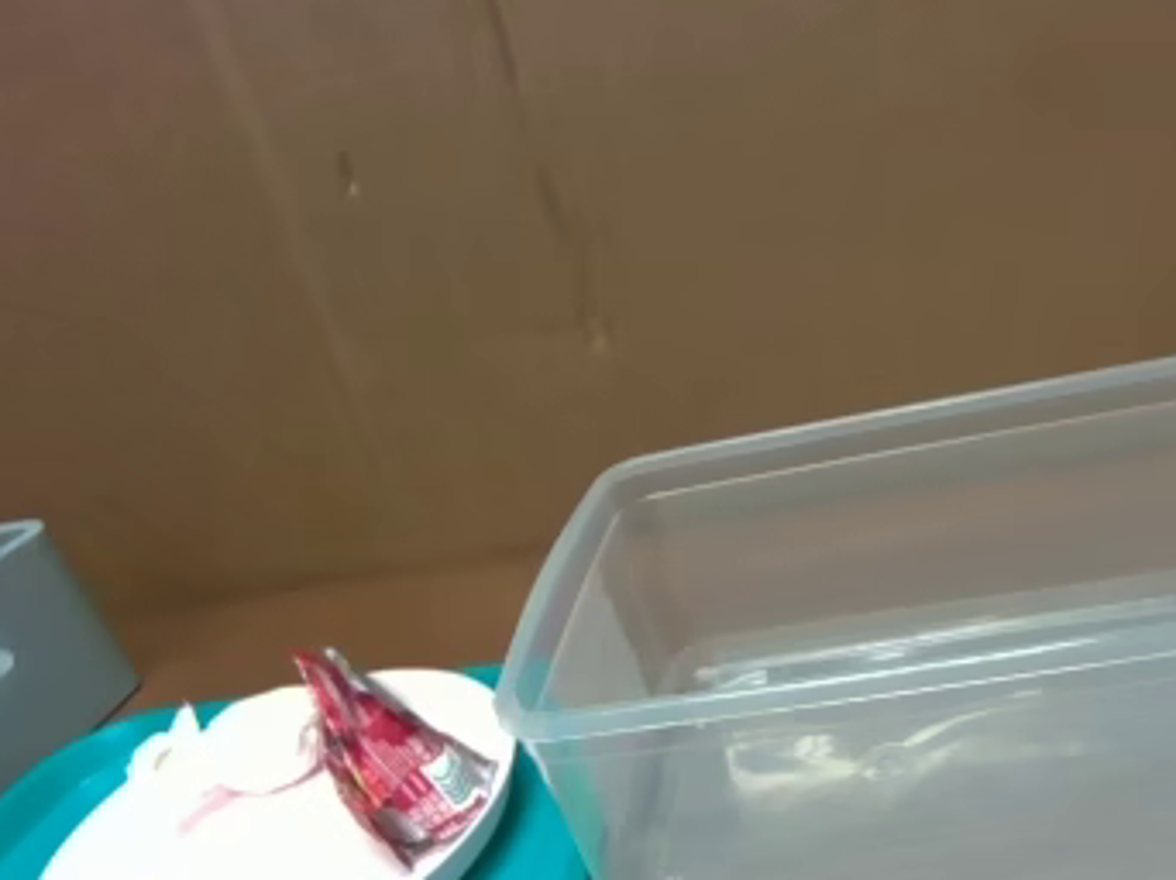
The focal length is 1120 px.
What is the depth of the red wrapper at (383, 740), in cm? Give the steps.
True size ≈ 4.3 cm
Edge pixels: (343, 798), (406, 708)
Apparent size = √((406 - 343)² + (798 - 708)²) = 110 px
Distance = focal length × true size / apparent size = 1120 × 4.3 / 110 = 43.8 cm
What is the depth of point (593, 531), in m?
0.406
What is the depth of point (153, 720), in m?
0.541
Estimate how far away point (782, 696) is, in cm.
27.9
